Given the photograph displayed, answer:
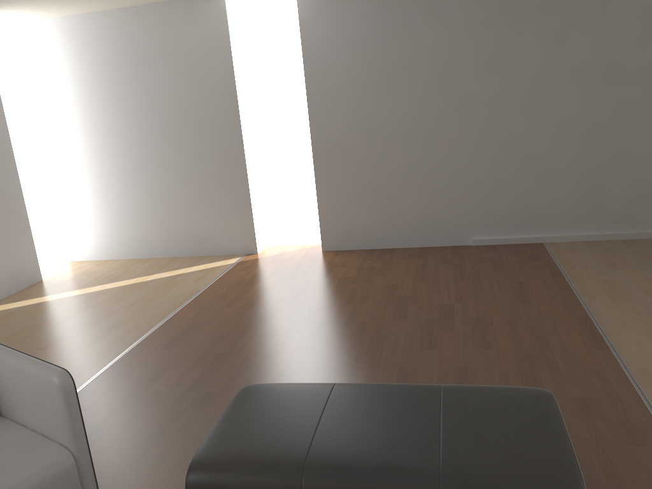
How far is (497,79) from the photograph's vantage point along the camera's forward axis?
5089 millimetres

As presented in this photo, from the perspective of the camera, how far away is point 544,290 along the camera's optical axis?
4135 mm

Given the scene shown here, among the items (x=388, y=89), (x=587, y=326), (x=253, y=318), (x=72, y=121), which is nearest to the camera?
(x=587, y=326)

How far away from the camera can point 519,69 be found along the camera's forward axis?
5.03 meters

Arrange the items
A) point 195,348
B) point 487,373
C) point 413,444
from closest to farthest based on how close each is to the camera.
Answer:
point 413,444 → point 487,373 → point 195,348

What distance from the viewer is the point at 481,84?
5126mm

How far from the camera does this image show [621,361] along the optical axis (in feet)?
9.79

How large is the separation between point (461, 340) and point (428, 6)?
316cm

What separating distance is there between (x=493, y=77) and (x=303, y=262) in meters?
2.44

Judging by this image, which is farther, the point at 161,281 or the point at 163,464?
the point at 161,281

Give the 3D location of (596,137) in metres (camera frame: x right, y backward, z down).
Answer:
(2.42, -5.04, -0.96)

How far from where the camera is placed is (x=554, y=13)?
4.86m

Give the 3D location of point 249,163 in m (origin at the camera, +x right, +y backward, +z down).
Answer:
(-0.79, -5.88, -0.85)

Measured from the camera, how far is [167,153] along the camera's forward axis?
592cm

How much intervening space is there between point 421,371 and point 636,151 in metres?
3.31

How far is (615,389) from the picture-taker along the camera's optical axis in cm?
273

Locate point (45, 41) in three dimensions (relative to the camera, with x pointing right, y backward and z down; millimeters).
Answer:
(-2917, -5873, -2116)

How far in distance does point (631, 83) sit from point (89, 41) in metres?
5.18

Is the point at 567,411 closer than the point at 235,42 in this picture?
Yes

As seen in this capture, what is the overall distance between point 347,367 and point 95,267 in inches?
155

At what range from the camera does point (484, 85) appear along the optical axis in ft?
16.8

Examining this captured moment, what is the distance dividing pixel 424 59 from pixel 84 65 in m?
3.48

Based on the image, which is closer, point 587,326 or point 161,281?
point 587,326
